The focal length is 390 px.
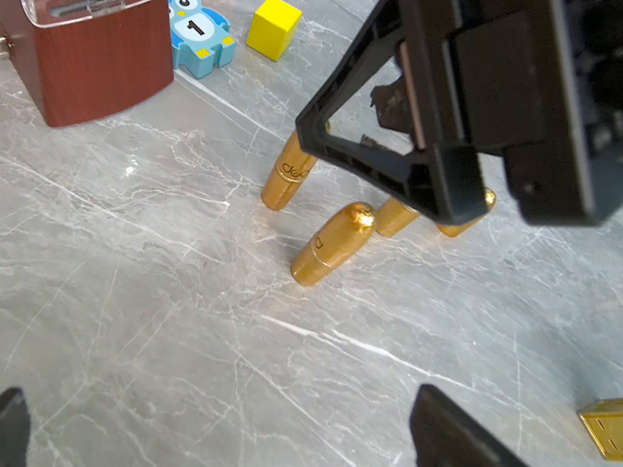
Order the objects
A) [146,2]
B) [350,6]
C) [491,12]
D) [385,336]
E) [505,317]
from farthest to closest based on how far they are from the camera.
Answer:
[350,6]
[505,317]
[385,336]
[146,2]
[491,12]

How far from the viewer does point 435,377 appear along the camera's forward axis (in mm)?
249

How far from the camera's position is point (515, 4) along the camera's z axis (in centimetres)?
9.5

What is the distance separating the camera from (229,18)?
0.31 metres

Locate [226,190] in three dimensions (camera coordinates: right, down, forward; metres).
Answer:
(-0.055, -0.026, 0.243)

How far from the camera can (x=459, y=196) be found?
0.404 feet

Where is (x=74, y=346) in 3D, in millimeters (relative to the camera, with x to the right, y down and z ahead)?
(-114, 52, 177)

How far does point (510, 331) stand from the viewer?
283 millimetres

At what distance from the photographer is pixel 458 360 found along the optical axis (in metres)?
0.26

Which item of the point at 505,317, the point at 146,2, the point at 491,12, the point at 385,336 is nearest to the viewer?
the point at 491,12

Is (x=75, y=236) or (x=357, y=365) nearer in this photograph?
(x=75, y=236)

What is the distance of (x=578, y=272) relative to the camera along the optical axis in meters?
0.33

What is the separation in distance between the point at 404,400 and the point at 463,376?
0.135 ft

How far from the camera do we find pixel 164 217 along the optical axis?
0.22 metres

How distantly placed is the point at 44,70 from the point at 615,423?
35.3 cm

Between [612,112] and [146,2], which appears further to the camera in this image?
[146,2]

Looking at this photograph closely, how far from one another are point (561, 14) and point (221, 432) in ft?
0.62

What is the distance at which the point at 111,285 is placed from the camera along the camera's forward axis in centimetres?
19.4

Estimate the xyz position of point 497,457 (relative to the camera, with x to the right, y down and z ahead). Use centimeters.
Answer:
(3.2, 3.7, 8.6)

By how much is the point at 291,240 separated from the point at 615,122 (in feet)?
0.54

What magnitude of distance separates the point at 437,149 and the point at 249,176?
0.16 meters

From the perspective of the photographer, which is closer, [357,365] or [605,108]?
[605,108]

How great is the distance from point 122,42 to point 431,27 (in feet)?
0.56
